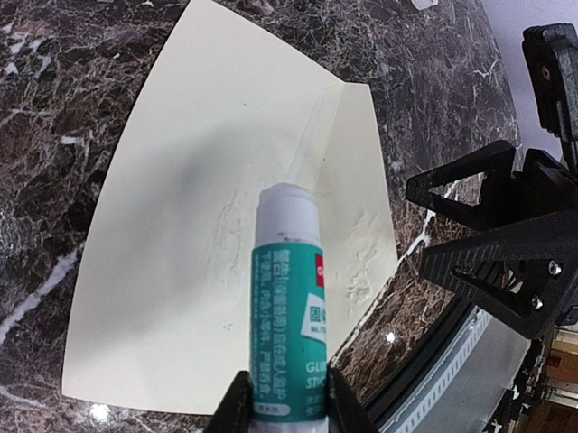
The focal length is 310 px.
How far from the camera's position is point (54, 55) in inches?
4.04

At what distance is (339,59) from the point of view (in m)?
0.19

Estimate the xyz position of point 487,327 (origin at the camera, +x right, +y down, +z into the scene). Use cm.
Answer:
(30.7, 16.5, 37.2)

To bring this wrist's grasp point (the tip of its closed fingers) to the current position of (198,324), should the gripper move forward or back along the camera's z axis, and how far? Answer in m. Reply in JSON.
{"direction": "forward", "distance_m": 0.054}

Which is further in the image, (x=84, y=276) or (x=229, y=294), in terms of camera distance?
(x=229, y=294)

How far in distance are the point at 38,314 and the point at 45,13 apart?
0.14 m

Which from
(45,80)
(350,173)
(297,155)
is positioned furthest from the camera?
(350,173)

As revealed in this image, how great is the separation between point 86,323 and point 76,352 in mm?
16

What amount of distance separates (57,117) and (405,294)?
0.27 meters

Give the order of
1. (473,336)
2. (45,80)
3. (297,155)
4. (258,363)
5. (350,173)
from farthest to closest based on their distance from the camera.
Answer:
(473,336) > (350,173) > (297,155) > (45,80) > (258,363)

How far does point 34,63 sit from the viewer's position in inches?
3.85

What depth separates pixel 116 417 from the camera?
0.402 feet

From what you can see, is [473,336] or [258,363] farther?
[473,336]

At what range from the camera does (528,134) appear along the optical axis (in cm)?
48.2

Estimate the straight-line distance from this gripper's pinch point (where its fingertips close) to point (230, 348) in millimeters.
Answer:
72

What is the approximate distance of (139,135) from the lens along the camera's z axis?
0.424ft

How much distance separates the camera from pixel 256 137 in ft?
0.53

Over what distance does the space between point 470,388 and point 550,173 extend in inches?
15.81

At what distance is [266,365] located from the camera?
0.08 meters

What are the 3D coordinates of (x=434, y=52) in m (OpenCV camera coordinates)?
(0.163, -0.176, 0.270)

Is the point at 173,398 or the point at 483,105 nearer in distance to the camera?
the point at 173,398

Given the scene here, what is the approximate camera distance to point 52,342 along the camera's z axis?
108 millimetres

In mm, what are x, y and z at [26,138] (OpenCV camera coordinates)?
(-111, -35, 100)

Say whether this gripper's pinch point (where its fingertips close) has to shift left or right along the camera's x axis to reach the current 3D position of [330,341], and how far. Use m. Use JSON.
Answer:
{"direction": "right", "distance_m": 0.031}

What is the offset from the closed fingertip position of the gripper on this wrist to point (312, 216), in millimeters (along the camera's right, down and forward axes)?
(7, -54, 4)

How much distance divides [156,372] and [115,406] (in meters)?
0.03

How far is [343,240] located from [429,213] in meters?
0.11
